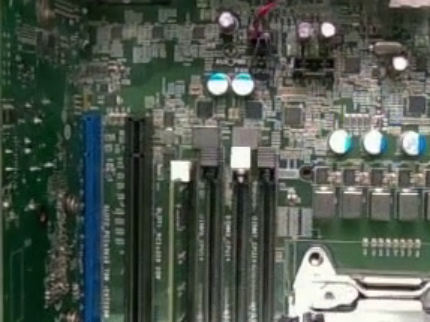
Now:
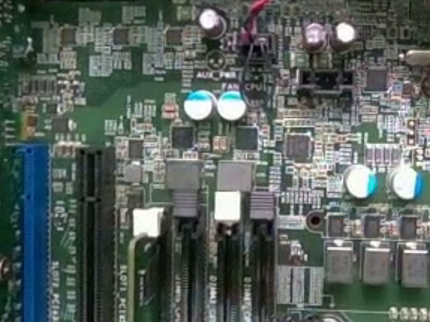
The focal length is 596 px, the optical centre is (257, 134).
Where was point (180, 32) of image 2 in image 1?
[203, 29]
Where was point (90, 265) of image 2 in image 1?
[136, 206]
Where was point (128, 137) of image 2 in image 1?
[163, 109]
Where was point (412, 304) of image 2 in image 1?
[380, 235]
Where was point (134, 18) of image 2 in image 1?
[167, 18]
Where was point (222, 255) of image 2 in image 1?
[235, 198]
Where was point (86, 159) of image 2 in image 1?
[133, 125]
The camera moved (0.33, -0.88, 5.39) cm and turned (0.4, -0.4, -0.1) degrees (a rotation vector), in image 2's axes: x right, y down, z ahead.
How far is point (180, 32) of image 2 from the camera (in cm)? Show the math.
Match in image 1: (203, 29)
Lens distortion: small
Corrected for the turn = (203, 29) rotated by (-0.4, 0.4, 0.1) degrees = (207, 33)
Parallax in x = 207 − 180 = 27 px
Pixels from centre = 207 − 257 = -50 px
Depth = (focal length × move right − pixels from centre × move ahead) / parallax = (596 × 0.33 − (-50) × 5.39) / 27 = (196.68 − (-269.5)) / 27 = 466.18 / 27 = 17.3 cm
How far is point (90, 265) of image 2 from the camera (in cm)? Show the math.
Match in image 1: (136, 206)
Lens distortion: small
Corrected for the turn = (136, 206) rotated by (-0.4, 0.4, 0.1) degrees = (140, 210)
Parallax in y = 210 − 265 = -55 px
Pixels from centre = 210 − 134 = 76 px
Depth = (focal length × move down − pixels from centre × move ahead) / parallax = (596 × (-0.88) − 76 × 5.39) / (-55) = (-524.48 − 409.64) / (-55) = -934.12 / (-55) = 17.0 cm
